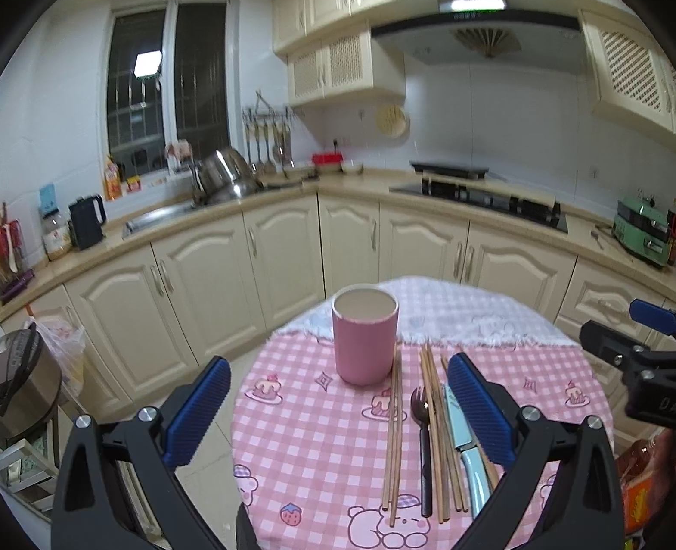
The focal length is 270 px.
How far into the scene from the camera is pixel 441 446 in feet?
0.76

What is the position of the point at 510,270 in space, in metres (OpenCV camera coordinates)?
(0.589, -0.019, 0.772)

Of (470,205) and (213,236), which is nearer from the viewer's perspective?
(470,205)

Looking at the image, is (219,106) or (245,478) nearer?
(245,478)

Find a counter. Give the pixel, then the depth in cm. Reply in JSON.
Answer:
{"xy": [291, 193], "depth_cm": 124.4}

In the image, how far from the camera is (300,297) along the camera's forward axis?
151.9 centimetres

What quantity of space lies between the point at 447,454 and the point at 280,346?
0.29m

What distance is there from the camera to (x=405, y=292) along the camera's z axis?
1.735 ft

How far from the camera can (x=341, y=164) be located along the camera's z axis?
1758 mm

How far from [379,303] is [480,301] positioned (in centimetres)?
26.8

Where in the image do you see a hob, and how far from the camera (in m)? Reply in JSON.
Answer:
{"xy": [487, 197], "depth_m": 0.852}

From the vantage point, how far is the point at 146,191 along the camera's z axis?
3.884 ft

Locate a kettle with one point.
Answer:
(86, 220)

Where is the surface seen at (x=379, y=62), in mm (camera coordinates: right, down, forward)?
(220, -1146, 1079)

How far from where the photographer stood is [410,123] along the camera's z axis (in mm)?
1380

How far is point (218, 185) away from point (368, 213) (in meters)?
0.77

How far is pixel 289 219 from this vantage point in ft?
4.24

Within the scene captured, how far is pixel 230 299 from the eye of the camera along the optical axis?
1184 mm

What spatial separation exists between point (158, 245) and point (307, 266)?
2.672ft

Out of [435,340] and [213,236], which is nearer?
[435,340]

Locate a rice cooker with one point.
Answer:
(17, 382)
